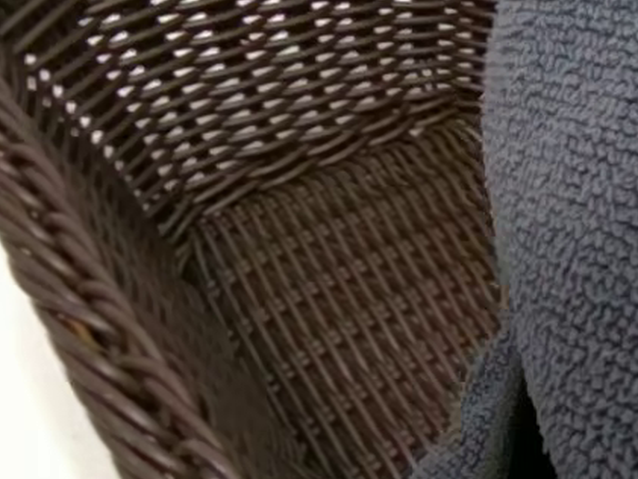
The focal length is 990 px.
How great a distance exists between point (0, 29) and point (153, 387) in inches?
5.36

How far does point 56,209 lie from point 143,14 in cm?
10.7

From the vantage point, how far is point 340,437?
283 millimetres

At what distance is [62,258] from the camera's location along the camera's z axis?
8.41 inches

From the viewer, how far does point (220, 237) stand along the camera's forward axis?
1.111ft

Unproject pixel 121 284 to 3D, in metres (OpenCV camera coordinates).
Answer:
(-0.038, 0.010, 0.215)

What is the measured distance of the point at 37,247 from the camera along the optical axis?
216 mm

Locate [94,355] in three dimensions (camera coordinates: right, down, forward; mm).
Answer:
(-40, 22, 197)

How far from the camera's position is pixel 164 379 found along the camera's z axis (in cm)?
18.9

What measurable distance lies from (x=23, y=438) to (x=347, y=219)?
11.9 cm

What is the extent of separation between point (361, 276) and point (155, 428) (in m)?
0.148

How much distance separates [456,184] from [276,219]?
0.063 meters

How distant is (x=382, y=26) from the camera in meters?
0.349

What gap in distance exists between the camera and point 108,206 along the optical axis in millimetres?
287

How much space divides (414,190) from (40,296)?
0.167 m

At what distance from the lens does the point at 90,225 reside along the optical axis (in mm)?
233

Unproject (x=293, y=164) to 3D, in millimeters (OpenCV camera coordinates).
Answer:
(-7, -25, 353)

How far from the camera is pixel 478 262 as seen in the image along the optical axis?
32.4cm
